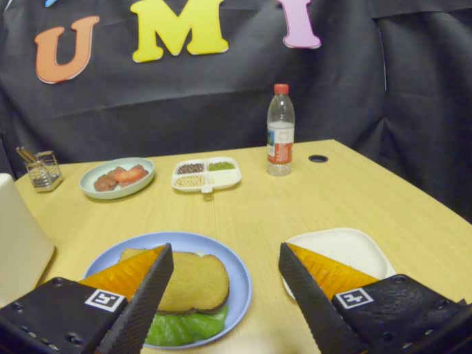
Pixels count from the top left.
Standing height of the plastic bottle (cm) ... 23.4
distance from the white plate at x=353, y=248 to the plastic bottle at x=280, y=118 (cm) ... 34.1
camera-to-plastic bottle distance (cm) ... 48.0
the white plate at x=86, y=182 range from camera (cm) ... 47.6
